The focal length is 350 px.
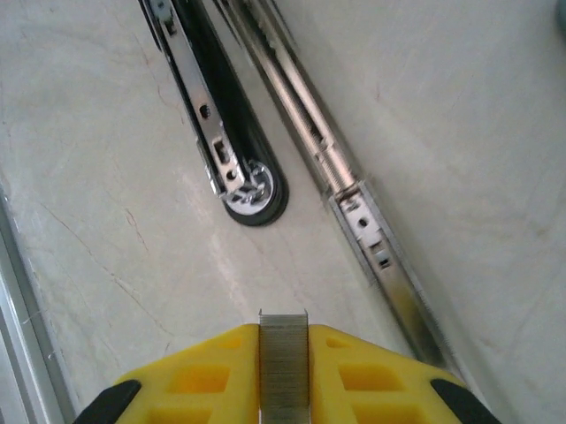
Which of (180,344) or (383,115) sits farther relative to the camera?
(180,344)

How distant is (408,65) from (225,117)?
0.10 meters

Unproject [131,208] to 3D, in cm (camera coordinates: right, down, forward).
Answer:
(-9.4, -0.3, 22.0)

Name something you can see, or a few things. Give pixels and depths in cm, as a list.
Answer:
- staple strip (283,353): 8.4 cm
- table (115,230): 22.3 cm
- stapler (358,212): 15.0 cm

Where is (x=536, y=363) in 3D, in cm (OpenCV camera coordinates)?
(11.1, 6.5, 14.9)

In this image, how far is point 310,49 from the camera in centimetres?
18.8

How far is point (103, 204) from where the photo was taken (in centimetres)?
22.8

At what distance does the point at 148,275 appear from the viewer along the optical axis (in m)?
0.21

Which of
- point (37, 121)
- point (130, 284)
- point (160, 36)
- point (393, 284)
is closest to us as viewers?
point (393, 284)

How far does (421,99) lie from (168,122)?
146mm

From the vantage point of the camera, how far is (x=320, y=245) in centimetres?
18.1

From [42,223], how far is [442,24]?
277 mm

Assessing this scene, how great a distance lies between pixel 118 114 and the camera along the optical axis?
8.97 inches

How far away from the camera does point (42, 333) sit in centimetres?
23.8

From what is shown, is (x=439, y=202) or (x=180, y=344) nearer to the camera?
(x=439, y=202)

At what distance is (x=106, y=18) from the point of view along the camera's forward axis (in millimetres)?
236

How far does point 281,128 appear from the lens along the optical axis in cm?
19.1

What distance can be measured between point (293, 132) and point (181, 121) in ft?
0.26
